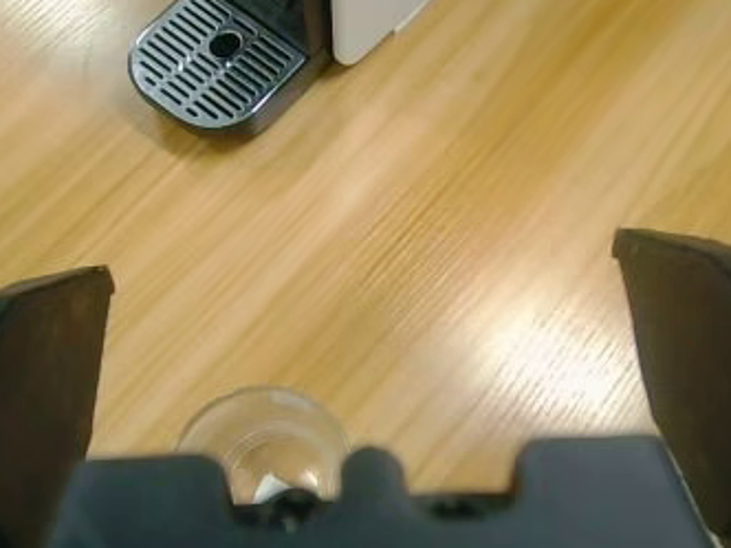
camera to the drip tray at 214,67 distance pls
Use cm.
36.4 centimetres
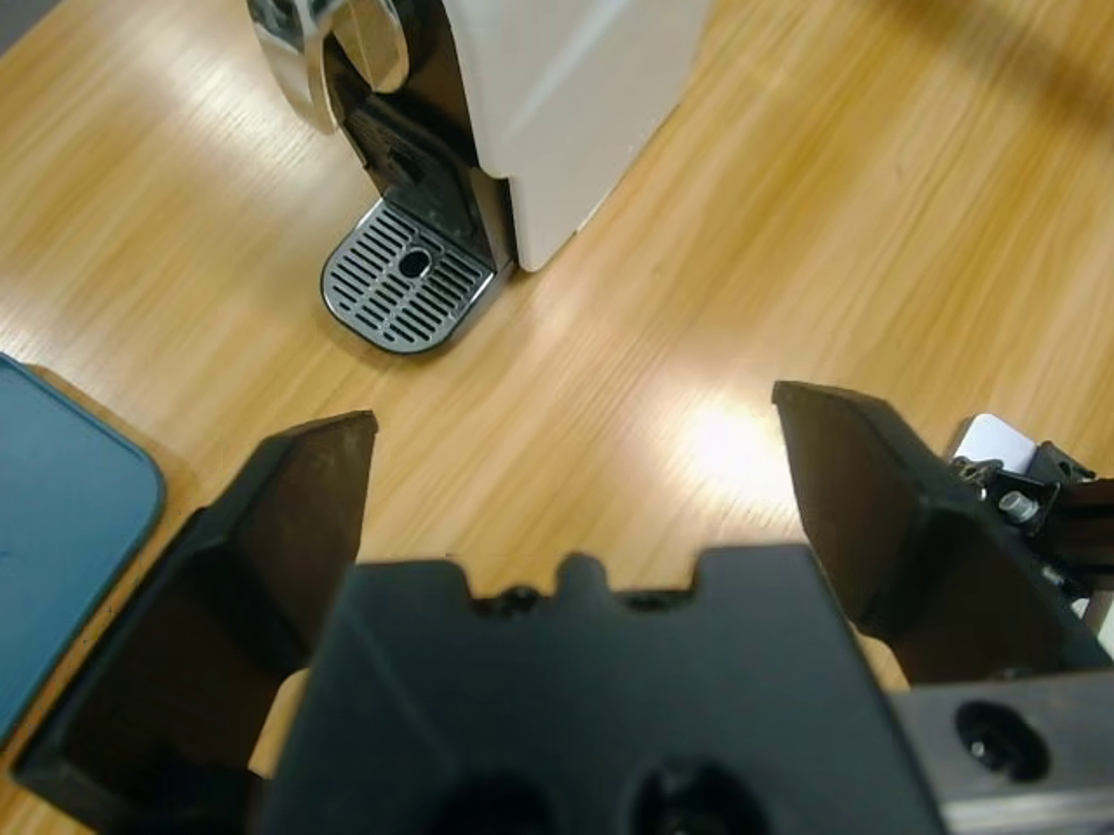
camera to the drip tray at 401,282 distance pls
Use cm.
29.8 centimetres
